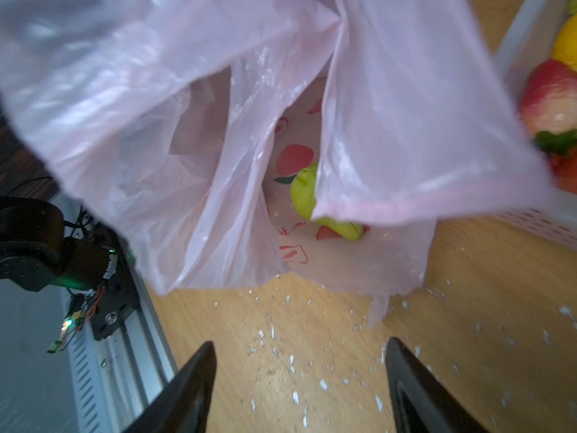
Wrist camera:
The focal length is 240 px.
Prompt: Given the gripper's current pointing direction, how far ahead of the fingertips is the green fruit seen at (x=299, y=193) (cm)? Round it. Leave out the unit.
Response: 18

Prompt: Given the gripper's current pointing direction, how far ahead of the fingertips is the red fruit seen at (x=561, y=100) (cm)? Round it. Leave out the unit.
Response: 13

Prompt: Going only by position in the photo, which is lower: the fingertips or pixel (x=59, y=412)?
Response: pixel (x=59, y=412)

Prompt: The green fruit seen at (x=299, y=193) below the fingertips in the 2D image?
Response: no

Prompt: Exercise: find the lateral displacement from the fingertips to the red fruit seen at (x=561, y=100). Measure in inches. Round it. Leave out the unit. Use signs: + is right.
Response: 8

